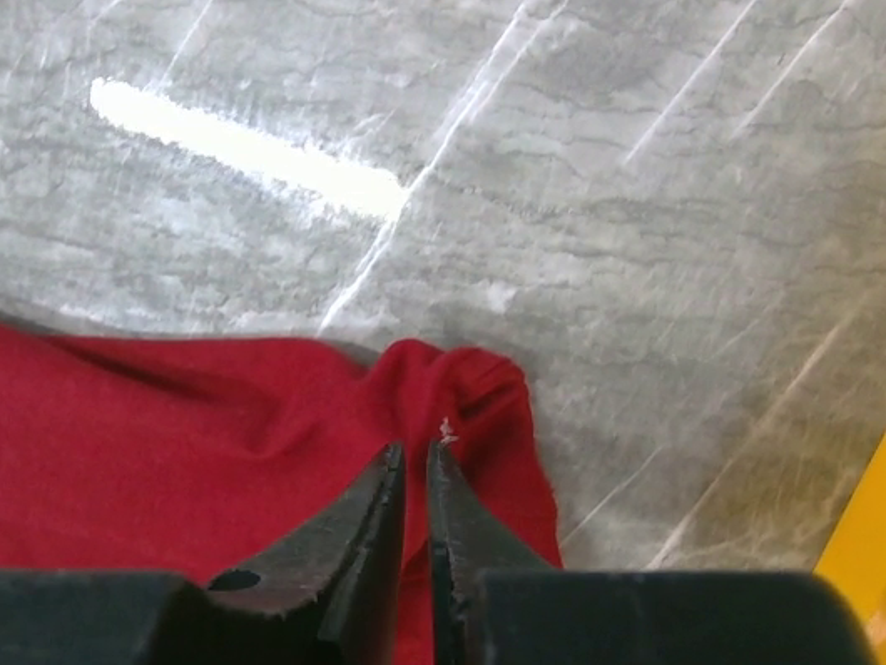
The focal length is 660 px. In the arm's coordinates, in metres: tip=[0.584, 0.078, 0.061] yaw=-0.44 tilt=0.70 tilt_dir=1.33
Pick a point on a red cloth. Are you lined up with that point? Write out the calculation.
Red cloth: pixel (47, 451)
Going straight down, the gripper lands at: (432, 433)
Error right in the image ≈ -0.121 m
Error up in the image ≈ -0.014 m
Image right, in the arm's axes = (cos(yaw), sin(yaw)) = (cos(-0.44), sin(-0.44)) = (0.905, -0.426)
Image up, in the arm's axes = (-sin(yaw), cos(yaw)) = (0.426, 0.905)
Move = error right · image right + error up · image up = -0.121 · (0.905, -0.426) + (-0.014) · (0.426, 0.905) = (-0.115, 0.039) m
Goal = tip + move = (0.584, 0.078) + (-0.115, 0.039) = (0.469, 0.117) m
Distance to move = √((-0.115)² + 0.039²) = 0.121 m
Lined up (within 0.02 m)? 0.121 ≥ 0.02, so no
